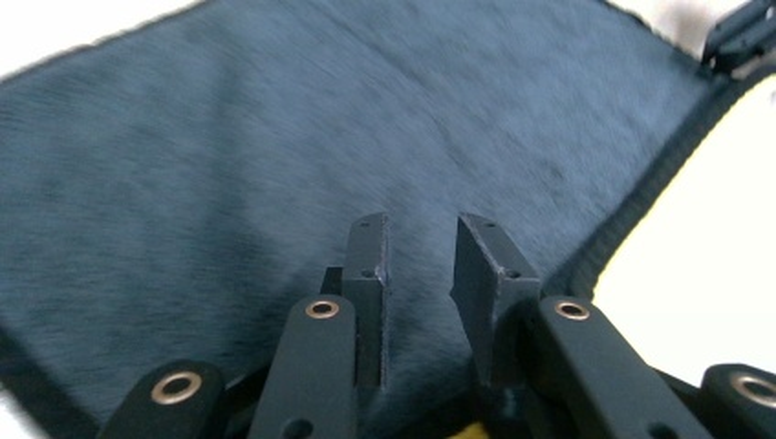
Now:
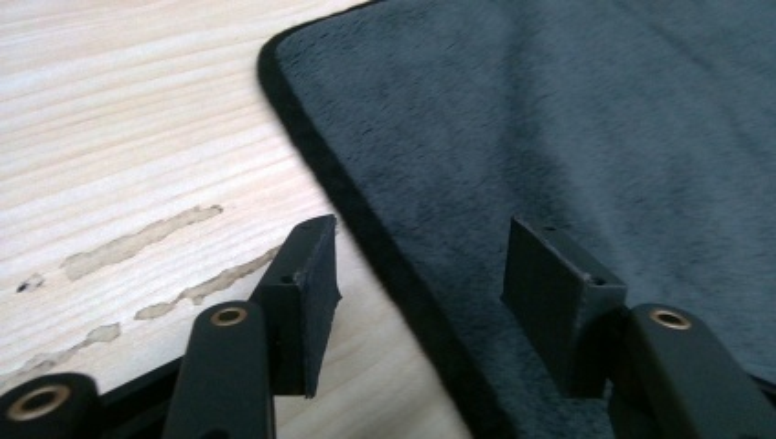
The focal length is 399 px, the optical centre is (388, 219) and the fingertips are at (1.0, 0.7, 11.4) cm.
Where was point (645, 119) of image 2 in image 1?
[365, 154]
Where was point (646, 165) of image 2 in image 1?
[365, 204]
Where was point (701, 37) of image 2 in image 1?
[419, 50]
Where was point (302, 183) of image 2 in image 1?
out of view
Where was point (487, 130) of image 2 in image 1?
[193, 212]
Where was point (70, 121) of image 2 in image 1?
out of view
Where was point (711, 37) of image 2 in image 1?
[427, 49]
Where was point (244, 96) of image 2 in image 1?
out of view
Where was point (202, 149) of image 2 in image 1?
out of view
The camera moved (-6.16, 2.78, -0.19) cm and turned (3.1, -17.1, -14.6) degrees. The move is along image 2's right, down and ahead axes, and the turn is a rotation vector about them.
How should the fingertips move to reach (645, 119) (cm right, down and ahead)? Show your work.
Match in image 1: (365, 154)
Lens distortion: small
With the camera's turn undone = (365, 154) rotated by (-3.1, 17.1, 14.6) degrees = (500, 186)
Parallax in x = 500 - 645 = -145 px
Pixels from centre = 500 - 388 = 112 px
Depth = (focal length * move right - pixels from centre * move ahead) / parallax = (399 * (-6.16) - 112 * (-0.19)) / (-145) = (-2457.84 - (-21.28)) / (-145) = -2436.56 / (-145) = 16.8 cm
Right of the camera = (x - centre x) * depth / focal length = (645 - 388) * 16.8 / 399 = 10.8 cm
Down from the camera = (y - centre y) * depth / focal length = (119 - 219) * 16.8 / 399 = -4.2 cm
Offset = (right, down, depth) - fingertips = (10.8, -4.2, 16.8) - (1.0, 0.7, 11.4) = (9.8, -4.9, 5.4) cm
Between the fingers? no
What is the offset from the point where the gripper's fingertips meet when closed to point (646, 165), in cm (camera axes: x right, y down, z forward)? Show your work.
Match in image 1: (365, 204)
Lens distortion: small
With the camera's turn undone = (365, 204) rotated by (-3.1, 17.1, 14.6) degrees = (487, 235)
Parallax in x = 487 - 646 = -159 px
Pixels from centre = 487 - 388 = 99 px
Depth = (focal length * move right - pixels from centre * move ahead) / parallax = (399 * (-6.16) - 99 * (-0.19)) / (-159) = (-2457.84 - (-18.81)) / (-159) = -2439.03 / (-159) = 15.3 cm
Right of the camera = (x - centre x) * depth / focal length = (646 - 388) * 15.3 / 399 = 9.9 cm
Down from the camera = (y - centre y) * depth / focal length = (165 - 219) * 15.3 / 399 = -2.1 cm
Offset = (right, down, depth) - fingertips = (9.9, -2.1, 15.3) - (1.0, 0.7, 11.4) = (8.9, -2.8, 3.9) cm
Between the fingers? no
